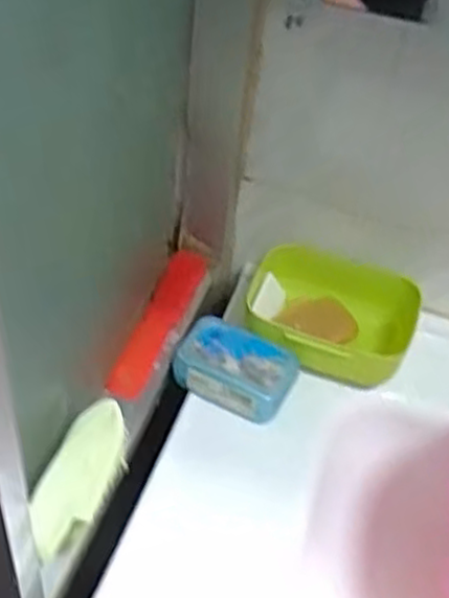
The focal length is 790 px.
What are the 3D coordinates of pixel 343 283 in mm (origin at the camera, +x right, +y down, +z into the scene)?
(122, -15, 822)

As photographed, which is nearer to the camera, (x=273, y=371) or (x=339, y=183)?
(x=273, y=371)

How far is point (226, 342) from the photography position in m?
0.740

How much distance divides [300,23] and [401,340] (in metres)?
0.320

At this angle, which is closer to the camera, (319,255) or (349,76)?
(349,76)

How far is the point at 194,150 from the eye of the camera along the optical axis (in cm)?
78.7

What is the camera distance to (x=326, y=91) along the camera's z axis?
28.39 inches

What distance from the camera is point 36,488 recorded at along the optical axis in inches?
21.54

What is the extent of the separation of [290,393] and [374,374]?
80 millimetres

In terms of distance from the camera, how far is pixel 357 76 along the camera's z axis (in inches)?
27.58

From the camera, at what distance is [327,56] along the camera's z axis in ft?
2.257

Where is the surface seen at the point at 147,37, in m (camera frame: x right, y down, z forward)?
(-0.066, -0.221, 0.682)

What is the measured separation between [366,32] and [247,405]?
1.088 feet

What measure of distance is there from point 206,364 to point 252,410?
0.196ft

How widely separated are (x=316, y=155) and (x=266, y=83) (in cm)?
9.2

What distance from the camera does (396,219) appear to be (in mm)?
790

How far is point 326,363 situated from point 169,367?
14.9 centimetres

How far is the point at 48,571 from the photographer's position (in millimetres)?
555

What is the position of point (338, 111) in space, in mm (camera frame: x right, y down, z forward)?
(103, -169, 735)

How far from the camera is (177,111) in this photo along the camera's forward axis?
76.9 centimetres
